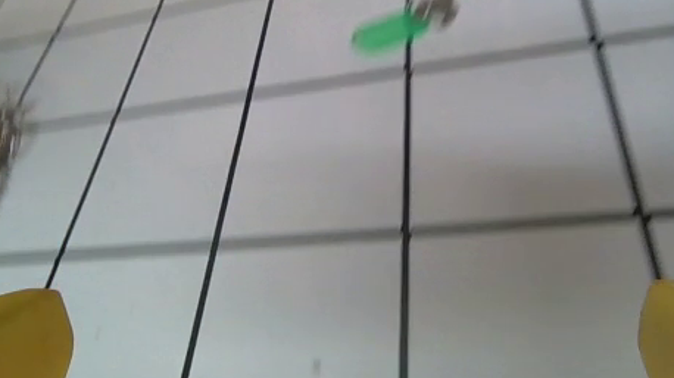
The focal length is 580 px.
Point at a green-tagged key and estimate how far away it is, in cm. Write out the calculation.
Pixel: (390, 31)
Endpoints: (353, 44), (428, 19)
Span in the image = sqrt((428 - 353)**2 + (44 - 19)**2) = 79 px
Physical span ~ 4.8 cm
Distance = focal length * physical span / span in the image = 580 * 4.8 / 79 = 35.2 cm
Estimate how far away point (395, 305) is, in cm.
24.8
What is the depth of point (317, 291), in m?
0.264
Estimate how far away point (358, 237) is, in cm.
27.5
